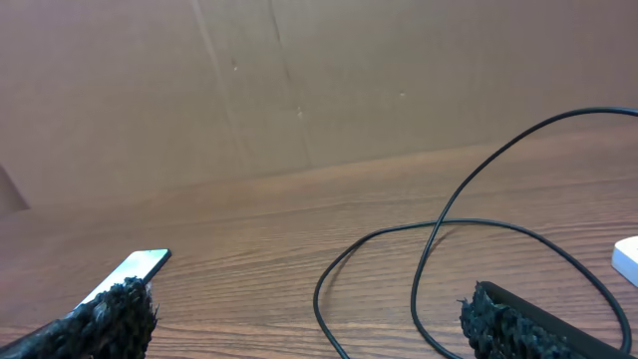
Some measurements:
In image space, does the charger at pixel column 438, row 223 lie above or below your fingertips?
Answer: above
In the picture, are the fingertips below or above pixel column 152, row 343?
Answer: above
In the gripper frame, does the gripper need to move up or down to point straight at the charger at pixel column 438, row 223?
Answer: down
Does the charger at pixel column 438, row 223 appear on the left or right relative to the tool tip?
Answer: right
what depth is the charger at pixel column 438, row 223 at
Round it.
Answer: 38 cm
